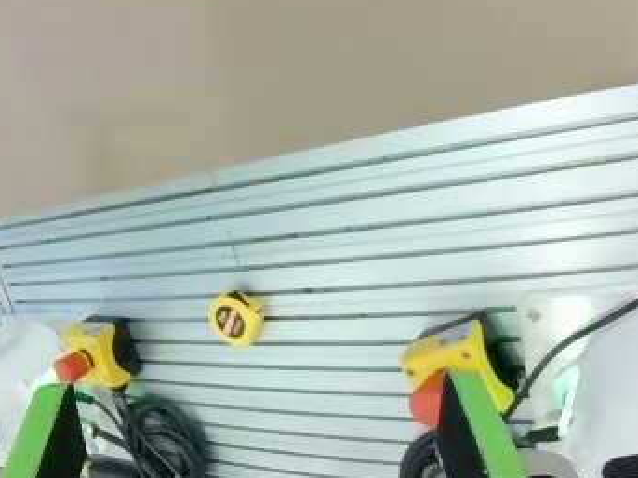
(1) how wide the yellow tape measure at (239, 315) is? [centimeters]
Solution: About 6.2cm
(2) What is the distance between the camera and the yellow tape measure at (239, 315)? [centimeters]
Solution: About 71.8cm
